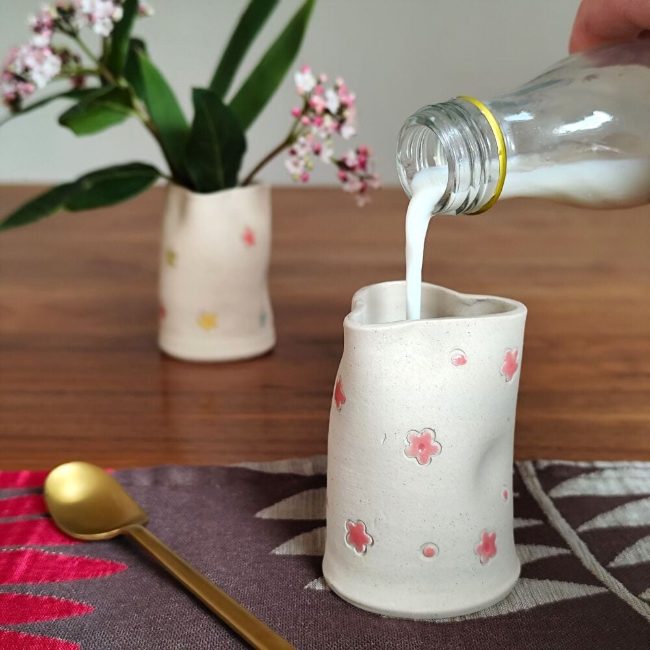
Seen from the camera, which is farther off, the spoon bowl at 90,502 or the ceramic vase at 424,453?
the spoon bowl
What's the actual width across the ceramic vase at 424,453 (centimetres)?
approximately 5.3 centimetres
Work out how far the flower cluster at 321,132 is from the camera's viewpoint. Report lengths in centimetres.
approximately 62.7 centimetres
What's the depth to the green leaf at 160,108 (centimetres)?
approximately 64.3 centimetres
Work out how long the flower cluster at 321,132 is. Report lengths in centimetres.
approximately 6.3 centimetres
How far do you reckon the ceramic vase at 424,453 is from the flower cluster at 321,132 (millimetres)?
approximately 236 millimetres
